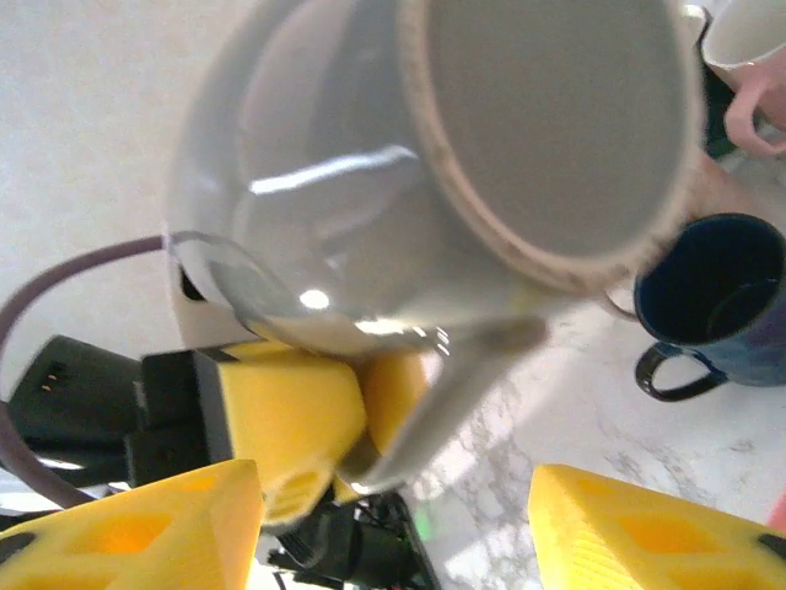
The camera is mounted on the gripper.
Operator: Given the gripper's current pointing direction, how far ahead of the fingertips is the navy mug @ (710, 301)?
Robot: 24.8 cm ahead.
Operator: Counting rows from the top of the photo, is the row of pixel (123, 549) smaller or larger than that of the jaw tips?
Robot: The row number is larger for pixel (123, 549).
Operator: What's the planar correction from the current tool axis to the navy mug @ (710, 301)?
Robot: You'd move 22.8 cm to the right and 7.5 cm down.
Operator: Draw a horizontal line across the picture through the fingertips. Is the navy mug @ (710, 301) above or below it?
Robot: The navy mug @ (710, 301) appears above the fingertips in the picture.
